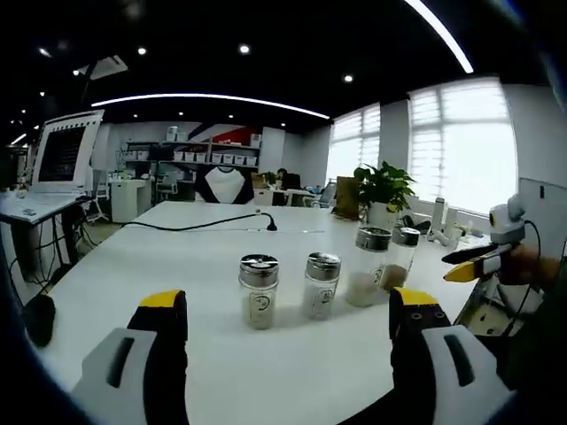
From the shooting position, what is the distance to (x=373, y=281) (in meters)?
0.242

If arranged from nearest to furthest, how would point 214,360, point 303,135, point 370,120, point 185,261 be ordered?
point 214,360
point 185,261
point 370,120
point 303,135

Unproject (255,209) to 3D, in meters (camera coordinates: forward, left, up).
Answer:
(1.058, 0.196, 0.007)

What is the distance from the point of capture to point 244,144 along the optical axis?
16.743ft

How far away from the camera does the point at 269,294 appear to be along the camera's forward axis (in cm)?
18.5

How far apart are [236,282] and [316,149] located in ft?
16.725

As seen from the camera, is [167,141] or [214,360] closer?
[214,360]

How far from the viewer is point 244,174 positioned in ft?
4.681

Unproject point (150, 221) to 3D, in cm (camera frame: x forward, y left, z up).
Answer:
(53.6, 50.6, -4.1)

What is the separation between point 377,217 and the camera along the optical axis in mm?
929

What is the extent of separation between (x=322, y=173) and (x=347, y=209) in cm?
377.4

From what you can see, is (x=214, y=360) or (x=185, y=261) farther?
(x=185, y=261)

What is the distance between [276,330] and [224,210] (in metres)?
0.825

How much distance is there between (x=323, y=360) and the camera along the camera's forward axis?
0.489 ft

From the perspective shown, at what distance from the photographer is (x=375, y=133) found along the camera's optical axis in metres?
2.986

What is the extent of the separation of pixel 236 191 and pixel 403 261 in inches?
49.71

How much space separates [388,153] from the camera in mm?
2638

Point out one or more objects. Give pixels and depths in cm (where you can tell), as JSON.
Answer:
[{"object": "black cable", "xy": [199, 226]}, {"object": "potted plant", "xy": [382, 197], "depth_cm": 92.9}, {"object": "large white table", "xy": [204, 266], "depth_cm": 33.2}]
